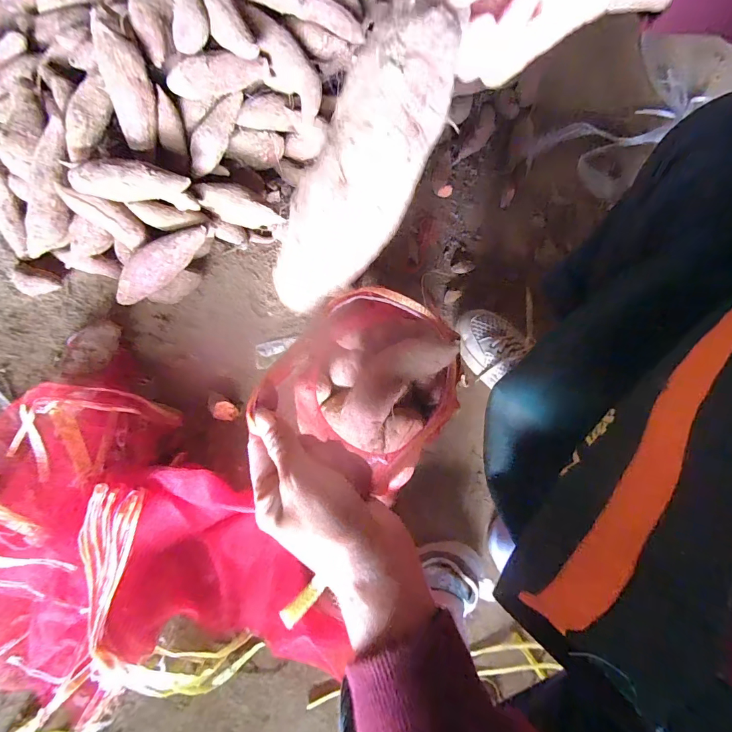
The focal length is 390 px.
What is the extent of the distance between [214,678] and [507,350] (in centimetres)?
62.7

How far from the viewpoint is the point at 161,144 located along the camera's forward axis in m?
0.62

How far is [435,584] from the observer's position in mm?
498

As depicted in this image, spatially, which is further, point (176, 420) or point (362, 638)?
point (176, 420)

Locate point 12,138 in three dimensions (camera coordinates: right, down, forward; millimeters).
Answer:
(-516, -332, 575)

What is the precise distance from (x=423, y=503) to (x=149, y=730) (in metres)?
0.48

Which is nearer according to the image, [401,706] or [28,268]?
[401,706]

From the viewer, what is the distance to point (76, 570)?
19.67 inches

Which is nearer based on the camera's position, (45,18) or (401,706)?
(401,706)

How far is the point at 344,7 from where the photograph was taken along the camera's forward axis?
0.61 metres

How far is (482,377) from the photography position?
2.124 feet

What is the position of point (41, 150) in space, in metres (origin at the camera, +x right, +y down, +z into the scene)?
(-0.478, -0.318, 0.582)

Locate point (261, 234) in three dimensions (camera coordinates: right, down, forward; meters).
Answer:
(-0.187, -0.236, 0.707)

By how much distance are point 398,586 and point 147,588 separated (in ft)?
1.58

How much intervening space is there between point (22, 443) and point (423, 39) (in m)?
0.77

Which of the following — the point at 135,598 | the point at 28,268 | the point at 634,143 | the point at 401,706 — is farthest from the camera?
the point at 634,143

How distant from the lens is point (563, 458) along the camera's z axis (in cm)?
47.1

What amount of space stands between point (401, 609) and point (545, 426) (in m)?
0.36

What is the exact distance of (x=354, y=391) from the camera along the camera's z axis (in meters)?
0.31

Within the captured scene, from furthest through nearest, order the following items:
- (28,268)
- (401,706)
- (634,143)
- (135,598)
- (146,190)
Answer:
(634,143)
(28,268)
(146,190)
(135,598)
(401,706)

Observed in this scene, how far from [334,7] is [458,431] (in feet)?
2.27

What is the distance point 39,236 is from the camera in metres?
0.61

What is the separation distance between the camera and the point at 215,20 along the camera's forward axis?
0.56m
